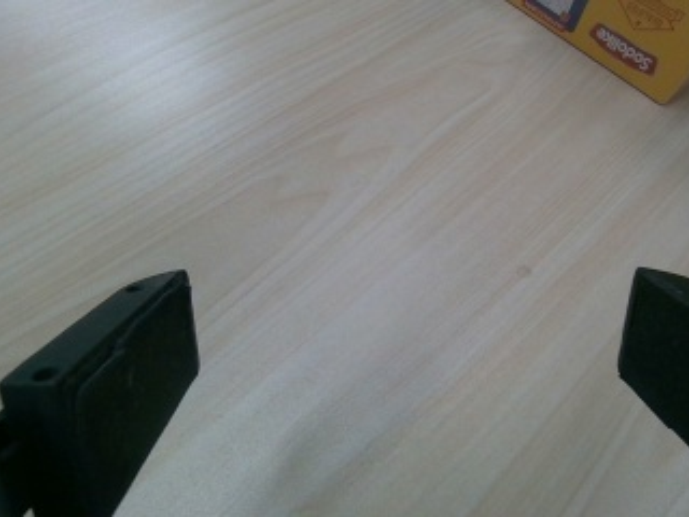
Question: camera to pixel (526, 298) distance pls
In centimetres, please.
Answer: 18.9

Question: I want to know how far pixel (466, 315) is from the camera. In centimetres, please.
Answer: 18.6

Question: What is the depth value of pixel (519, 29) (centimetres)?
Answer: 27.3

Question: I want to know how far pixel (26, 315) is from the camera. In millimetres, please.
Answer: 184

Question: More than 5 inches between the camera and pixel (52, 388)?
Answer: No

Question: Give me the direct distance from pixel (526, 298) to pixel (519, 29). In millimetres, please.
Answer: 176

